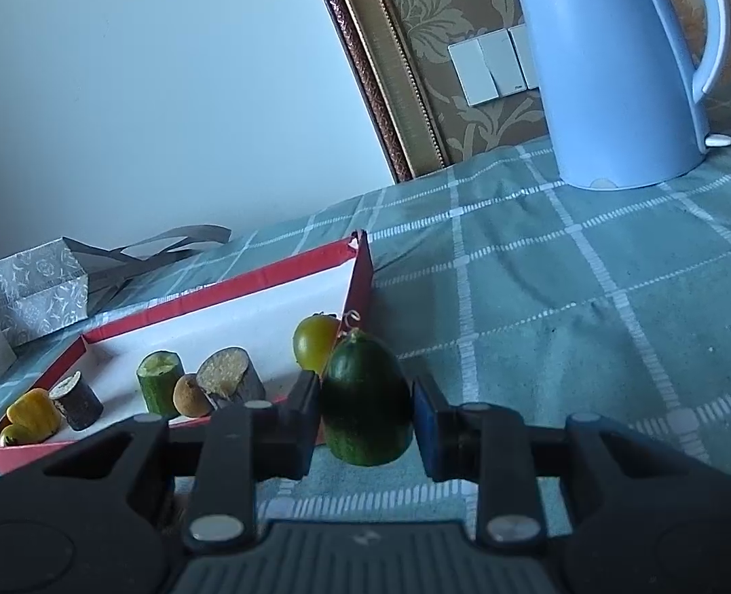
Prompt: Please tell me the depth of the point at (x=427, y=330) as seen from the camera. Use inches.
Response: 12.3 in

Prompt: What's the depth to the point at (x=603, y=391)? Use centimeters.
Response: 20.5 cm

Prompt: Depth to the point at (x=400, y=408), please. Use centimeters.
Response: 13.2 cm

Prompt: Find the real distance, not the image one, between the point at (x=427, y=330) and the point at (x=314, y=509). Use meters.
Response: 0.139 m

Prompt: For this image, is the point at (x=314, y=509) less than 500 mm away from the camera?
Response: Yes

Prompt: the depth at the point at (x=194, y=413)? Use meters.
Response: 0.301 m

